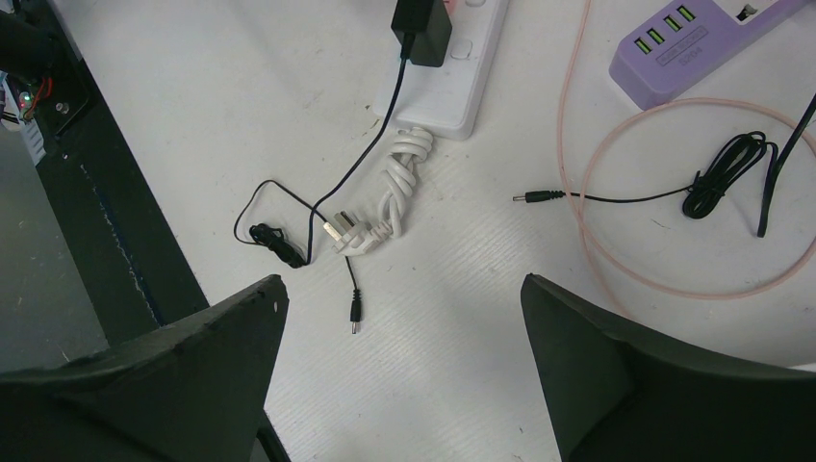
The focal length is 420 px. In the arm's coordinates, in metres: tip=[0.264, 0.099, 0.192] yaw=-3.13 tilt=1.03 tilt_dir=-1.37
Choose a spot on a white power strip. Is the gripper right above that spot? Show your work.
White power strip: at (443, 90)
Spot straight below the gripper: (474, 278)
Gap right in the picture ≈ -0.017 m
Gap up in the picture ≈ 0.141 m
Picture right, in the arm's axes = (cos(yaw), sin(yaw)) = (cos(-3.13), sin(-3.13)) = (-1.000, -0.012)
Picture up, in the arm's axes = (-sin(yaw), cos(yaw)) = (0.012, -1.000)
Move = gap right · picture right + gap up · picture up = -0.017 · (-1.000, -0.012) + 0.141 · (0.012, -1.000) = (0.019, -0.141) m
New position = tip + move = (0.264, 0.099) + (0.019, -0.141) = (0.283, -0.042) m
Distance to move = √(0.019² + (-0.141)²) = 0.142 m
Lined up (within 0.02 m)? 0.142 ≥ 0.02, so no
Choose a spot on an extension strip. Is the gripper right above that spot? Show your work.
Extension strip: at (701, 31)
Spot straight below the gripper: (474, 278)
Gap right in the picture ≈ 0.152 m
Gap up in the picture ≈ 0.153 m
Picture right, in the arm's axes = (cos(yaw), sin(yaw)) = (cos(-3.13), sin(-3.13)) = (-1.000, -0.012)
Picture up, in the arm's axes = (-sin(yaw), cos(yaw)) = (0.012, -1.000)
Move = gap right · picture right + gap up · picture up = 0.152 · (-1.000, -0.012) + 0.153 · (0.012, -1.000) = (-0.150, -0.155) m
New position = tip + move = (0.264, 0.099) + (-0.150, -0.155) = (0.114, -0.056) m
Distance to move = √((-0.150)² + (-0.155)²) = 0.216 m
Lined up (within 0.02 m)? 0.216 ≥ 0.02, so no
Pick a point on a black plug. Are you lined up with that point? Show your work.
Black plug: at (420, 24)
Spot straight below the gripper: (474, 278)
Gap right in the picture ≈ -0.019 m
Gap up in the picture ≈ 0.162 m
Picture right, in the arm's axes = (cos(yaw), sin(yaw)) = (cos(-3.13), sin(-3.13)) = (-1.000, -0.012)
Picture up, in the arm's axes = (-sin(yaw), cos(yaw)) = (0.012, -1.000)
Move = gap right · picture right + gap up · picture up = -0.019 · (-1.000, -0.012) + 0.162 · (0.012, -1.000) = (0.021, -0.162) m
New position = tip + move = (0.264, 0.099) + (0.021, -0.162) = (0.285, -0.063) m
Distance to move = √(0.021² + (-0.162)²) = 0.163 m
Lined up (within 0.02 m)? 0.163 ≥ 0.02, so no
